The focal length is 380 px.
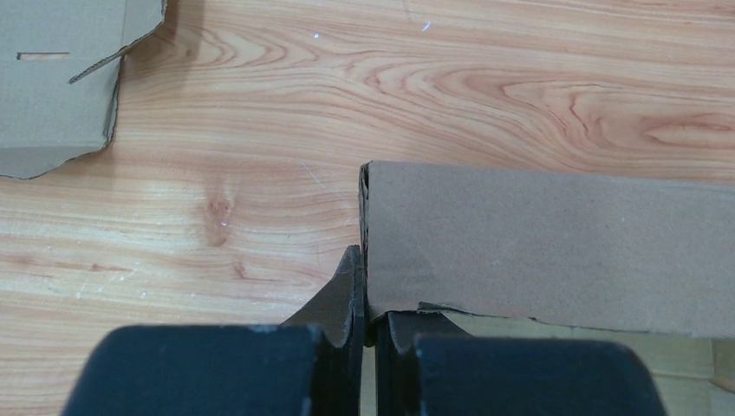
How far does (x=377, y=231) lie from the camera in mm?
100

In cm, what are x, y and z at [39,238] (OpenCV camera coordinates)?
(-17.8, 1.5, 19.7)

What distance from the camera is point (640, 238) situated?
0.10 meters

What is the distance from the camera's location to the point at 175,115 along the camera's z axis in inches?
8.21

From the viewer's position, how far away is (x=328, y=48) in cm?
21.6

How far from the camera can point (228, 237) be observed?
0.646ft

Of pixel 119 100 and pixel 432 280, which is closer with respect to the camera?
pixel 432 280

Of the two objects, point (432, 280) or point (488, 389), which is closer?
point (488, 389)

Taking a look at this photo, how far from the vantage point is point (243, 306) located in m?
0.19

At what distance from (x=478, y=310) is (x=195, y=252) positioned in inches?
6.20

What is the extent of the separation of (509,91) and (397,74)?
0.06 m

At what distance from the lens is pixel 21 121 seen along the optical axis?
0.20 m

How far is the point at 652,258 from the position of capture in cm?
10.2

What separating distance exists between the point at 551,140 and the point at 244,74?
6.94 inches

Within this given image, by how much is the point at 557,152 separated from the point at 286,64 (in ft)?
0.53

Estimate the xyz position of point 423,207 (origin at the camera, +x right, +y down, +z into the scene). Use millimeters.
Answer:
(13, -1, 103)

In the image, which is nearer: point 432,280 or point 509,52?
point 432,280
